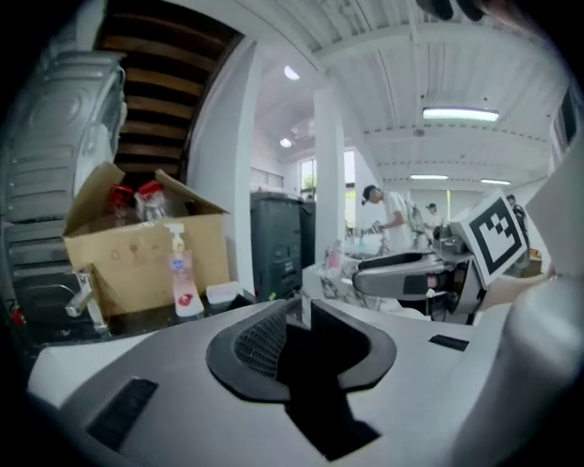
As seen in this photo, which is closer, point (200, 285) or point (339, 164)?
point (200, 285)

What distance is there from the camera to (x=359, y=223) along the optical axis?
509.0cm

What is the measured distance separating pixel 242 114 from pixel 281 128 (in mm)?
4788

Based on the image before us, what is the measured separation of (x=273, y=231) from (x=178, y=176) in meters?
1.74

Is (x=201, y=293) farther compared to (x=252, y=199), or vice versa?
(x=252, y=199)

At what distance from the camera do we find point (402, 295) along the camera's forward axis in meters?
0.12

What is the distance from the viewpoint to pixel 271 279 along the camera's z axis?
1068 millimetres

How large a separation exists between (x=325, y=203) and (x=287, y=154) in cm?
569.1

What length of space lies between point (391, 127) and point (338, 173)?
221.1 cm

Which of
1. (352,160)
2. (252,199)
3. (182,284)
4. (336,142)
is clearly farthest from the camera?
(352,160)

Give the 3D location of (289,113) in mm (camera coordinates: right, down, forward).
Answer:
(-202, -3724, 3524)

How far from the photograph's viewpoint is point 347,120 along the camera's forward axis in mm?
1858

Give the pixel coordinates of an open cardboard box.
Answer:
(138, 247)

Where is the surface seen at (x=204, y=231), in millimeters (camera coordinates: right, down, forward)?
(-290, -5, 393)

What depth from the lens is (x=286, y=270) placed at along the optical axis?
3.873 ft

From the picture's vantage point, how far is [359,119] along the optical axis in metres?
1.98

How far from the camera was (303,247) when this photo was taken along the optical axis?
151.9 cm

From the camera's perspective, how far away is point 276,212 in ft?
3.57
